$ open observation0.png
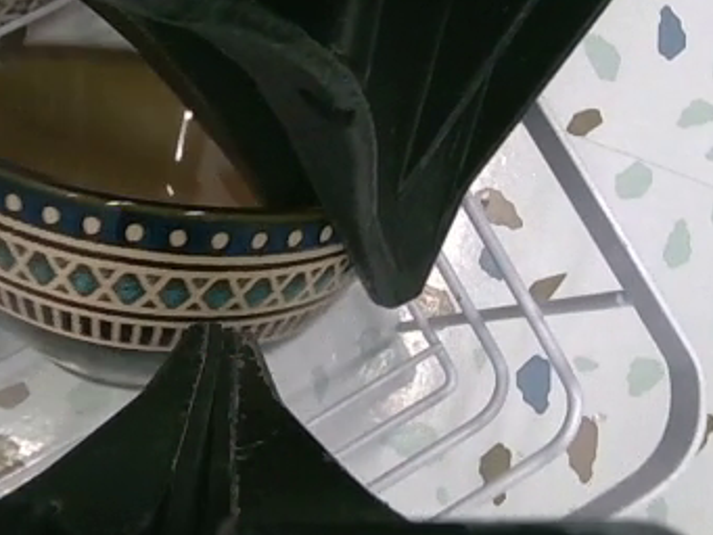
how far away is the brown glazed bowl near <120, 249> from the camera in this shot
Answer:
5.6 inches
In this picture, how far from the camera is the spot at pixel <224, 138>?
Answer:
5.7 inches
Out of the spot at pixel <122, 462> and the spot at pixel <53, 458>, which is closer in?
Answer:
the spot at pixel <122, 462>
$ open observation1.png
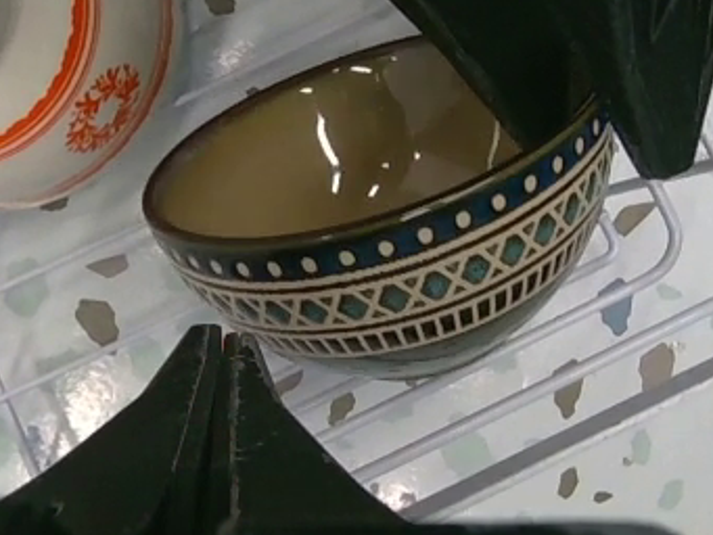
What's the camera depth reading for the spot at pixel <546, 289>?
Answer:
6.9 inches
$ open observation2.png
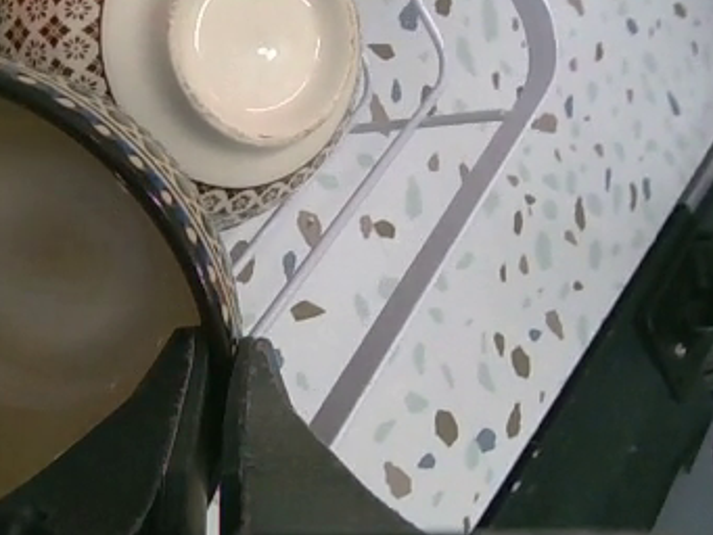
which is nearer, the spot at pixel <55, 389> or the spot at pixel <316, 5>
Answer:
the spot at pixel <55, 389>
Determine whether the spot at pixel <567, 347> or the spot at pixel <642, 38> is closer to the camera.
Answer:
the spot at pixel <567, 347>
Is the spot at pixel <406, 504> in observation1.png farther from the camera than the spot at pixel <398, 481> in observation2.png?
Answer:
nope
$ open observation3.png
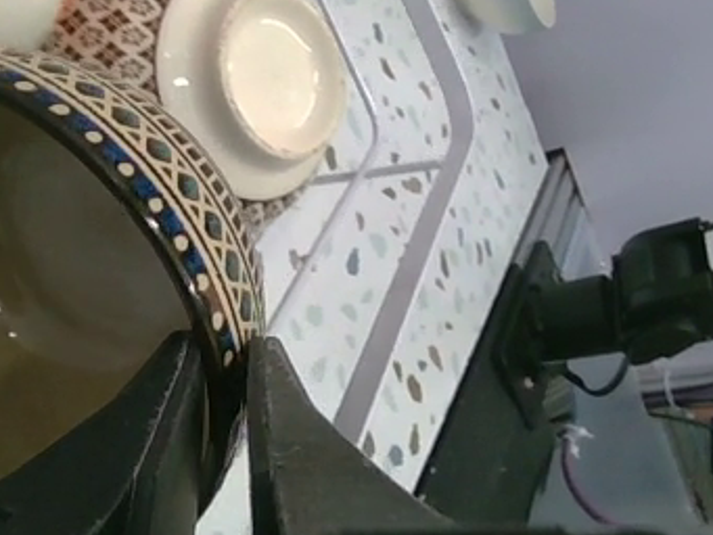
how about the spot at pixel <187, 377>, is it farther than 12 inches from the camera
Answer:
nope
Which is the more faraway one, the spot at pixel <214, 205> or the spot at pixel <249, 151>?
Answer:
the spot at pixel <249, 151>
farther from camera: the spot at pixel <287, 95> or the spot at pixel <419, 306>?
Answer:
the spot at pixel <419, 306>
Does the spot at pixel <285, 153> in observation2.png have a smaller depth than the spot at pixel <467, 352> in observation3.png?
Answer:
yep
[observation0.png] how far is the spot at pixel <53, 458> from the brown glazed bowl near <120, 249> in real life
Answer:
5.3 inches
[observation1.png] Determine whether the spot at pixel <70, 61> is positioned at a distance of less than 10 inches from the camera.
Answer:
yep
